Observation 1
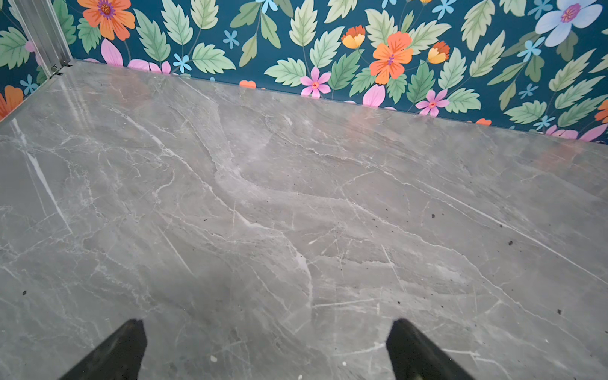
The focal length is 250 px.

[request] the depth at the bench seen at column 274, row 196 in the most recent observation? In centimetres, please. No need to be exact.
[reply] around 31 cm
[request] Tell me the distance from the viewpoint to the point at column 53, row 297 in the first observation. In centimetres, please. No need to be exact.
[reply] around 18 cm
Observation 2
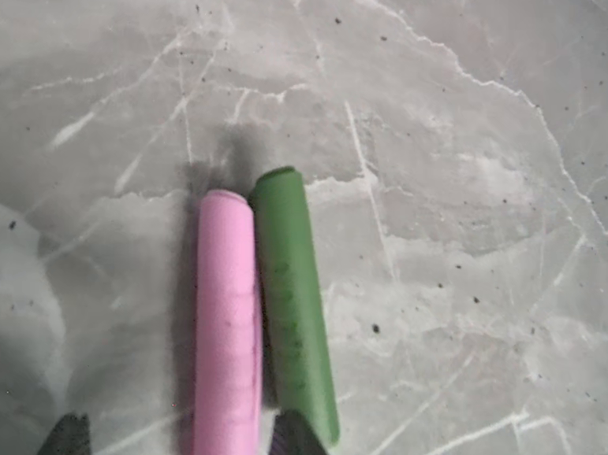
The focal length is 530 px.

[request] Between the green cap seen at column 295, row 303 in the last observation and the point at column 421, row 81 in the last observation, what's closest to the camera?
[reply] the green cap seen at column 295, row 303 in the last observation
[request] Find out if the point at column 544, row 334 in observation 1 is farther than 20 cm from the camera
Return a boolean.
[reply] true
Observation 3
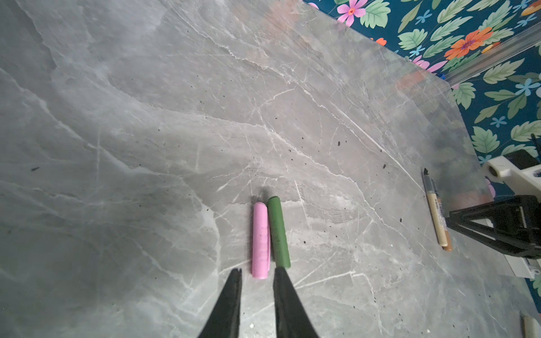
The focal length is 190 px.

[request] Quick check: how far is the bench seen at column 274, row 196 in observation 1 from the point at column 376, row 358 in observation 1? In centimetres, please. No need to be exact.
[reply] around 18 cm
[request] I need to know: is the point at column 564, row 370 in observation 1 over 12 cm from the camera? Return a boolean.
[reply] true
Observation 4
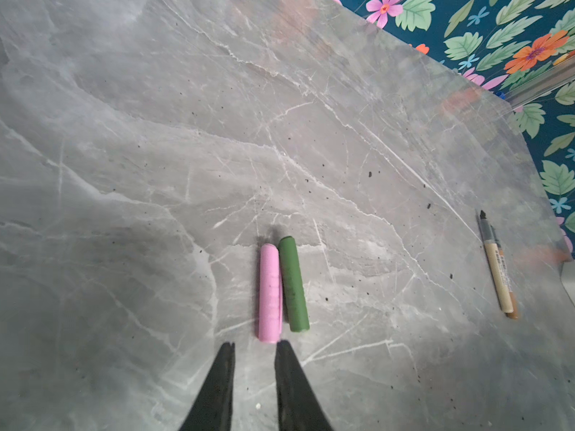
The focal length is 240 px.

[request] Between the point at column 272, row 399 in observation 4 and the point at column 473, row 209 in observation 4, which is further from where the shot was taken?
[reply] the point at column 473, row 209 in observation 4
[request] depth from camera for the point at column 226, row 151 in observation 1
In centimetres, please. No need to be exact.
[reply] around 34 cm
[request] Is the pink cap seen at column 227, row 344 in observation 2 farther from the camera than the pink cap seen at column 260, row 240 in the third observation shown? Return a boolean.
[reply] false
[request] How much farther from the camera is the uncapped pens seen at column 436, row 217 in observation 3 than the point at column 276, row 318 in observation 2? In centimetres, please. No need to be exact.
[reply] 19 cm
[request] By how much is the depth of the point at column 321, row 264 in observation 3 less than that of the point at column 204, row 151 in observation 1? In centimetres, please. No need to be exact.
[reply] 13 cm
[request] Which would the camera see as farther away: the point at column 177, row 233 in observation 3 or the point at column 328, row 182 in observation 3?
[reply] the point at column 328, row 182 in observation 3
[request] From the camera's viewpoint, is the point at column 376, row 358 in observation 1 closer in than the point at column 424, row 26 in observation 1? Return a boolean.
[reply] true
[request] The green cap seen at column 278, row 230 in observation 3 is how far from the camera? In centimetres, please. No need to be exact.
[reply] around 17 cm
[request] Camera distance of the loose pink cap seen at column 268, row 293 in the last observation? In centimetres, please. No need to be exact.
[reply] around 15 cm
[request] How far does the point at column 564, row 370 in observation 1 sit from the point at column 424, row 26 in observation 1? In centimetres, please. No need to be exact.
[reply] around 45 cm
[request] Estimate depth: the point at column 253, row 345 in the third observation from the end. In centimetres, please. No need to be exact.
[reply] around 12 cm
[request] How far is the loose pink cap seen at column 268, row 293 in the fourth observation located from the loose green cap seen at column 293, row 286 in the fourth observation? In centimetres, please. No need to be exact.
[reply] around 2 cm
